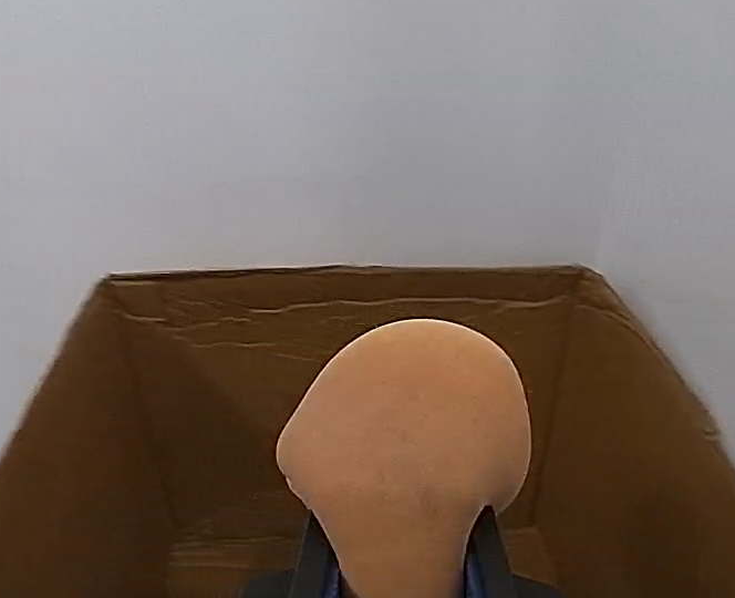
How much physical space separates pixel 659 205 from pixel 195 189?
0.24 meters

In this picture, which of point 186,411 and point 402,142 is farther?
point 186,411

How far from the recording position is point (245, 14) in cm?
32.2

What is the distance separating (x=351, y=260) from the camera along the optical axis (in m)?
0.39

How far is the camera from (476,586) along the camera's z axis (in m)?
0.09

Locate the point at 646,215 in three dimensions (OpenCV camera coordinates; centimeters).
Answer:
(13.8, -4.3, 31.9)

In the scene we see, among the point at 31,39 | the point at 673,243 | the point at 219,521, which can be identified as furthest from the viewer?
the point at 219,521

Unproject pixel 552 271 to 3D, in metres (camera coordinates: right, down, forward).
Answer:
(0.102, -0.016, 0.369)

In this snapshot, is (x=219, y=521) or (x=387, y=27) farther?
(x=219, y=521)

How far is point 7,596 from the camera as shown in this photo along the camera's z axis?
21.3cm

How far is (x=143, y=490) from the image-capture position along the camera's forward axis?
1.287 ft

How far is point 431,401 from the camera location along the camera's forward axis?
0.379 feet

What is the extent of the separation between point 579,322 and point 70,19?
0.33 metres

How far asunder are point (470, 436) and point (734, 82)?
7.71 inches

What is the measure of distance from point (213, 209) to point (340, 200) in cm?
7.2

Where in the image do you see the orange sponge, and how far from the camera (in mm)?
(409, 471), 110 mm

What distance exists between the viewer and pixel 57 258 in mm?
389

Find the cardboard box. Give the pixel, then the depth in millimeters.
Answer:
(669, 426), 274 millimeters

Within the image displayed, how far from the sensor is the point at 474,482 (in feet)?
0.36
